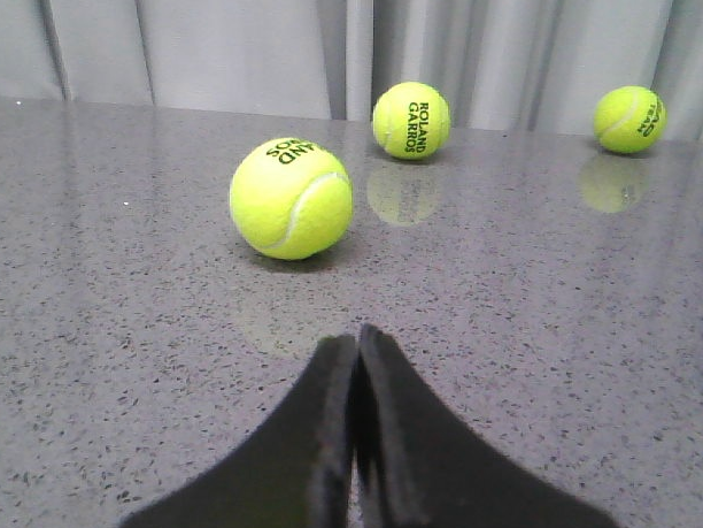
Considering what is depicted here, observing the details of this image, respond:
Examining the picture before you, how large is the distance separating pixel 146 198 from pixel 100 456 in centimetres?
23.6

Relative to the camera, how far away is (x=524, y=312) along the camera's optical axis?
29.1 centimetres

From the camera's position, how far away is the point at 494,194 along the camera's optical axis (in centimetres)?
44.4

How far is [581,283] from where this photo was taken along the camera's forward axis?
0.321 meters

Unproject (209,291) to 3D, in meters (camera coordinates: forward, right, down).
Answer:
(0.291, -0.073, 0.014)

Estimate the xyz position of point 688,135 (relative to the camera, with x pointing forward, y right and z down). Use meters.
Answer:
(0.636, 0.382, -0.146)

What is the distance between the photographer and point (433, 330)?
271 millimetres

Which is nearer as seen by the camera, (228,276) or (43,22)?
(228,276)

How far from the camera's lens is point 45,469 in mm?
190

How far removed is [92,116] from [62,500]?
491 mm

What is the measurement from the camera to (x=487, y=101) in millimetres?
623

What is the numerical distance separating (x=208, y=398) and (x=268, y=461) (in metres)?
0.159

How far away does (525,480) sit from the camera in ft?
0.225

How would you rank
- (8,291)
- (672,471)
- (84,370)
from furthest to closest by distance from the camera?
(8,291), (84,370), (672,471)

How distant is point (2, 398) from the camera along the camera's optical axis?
21.7cm

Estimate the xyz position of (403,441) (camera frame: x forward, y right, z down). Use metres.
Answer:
(0.077, 0.007, 0.024)

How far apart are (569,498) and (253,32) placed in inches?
23.87

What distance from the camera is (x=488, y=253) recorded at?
34.9 centimetres

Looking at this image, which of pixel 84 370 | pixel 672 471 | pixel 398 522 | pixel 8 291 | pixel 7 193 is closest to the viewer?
pixel 398 522

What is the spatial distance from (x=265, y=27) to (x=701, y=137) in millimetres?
503

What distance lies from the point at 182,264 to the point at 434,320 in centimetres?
14.2

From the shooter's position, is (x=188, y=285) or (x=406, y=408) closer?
(x=406, y=408)

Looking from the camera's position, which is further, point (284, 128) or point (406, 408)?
point (284, 128)
